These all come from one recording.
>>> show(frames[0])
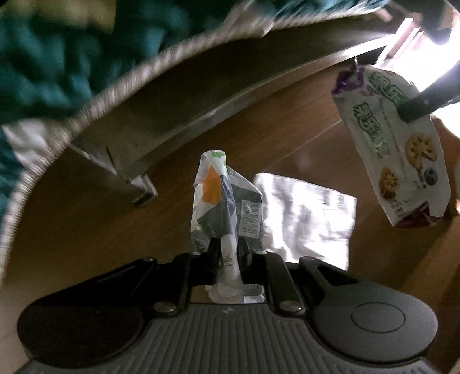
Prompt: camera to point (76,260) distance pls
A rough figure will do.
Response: About 24 cm.

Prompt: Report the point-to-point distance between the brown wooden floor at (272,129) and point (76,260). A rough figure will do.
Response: About 34 cm.

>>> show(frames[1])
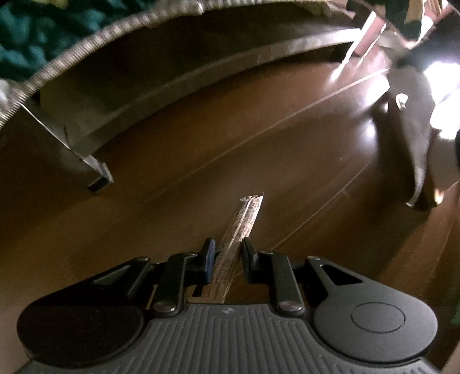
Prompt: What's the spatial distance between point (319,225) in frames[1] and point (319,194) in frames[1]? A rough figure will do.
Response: About 5 cm.

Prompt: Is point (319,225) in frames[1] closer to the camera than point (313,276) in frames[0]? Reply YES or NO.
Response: NO.

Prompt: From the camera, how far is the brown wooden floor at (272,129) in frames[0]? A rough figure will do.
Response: About 31 cm.

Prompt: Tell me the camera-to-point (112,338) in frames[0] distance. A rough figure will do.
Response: About 4 cm.

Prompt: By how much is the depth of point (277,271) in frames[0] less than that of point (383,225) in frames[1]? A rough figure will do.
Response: 22 cm.

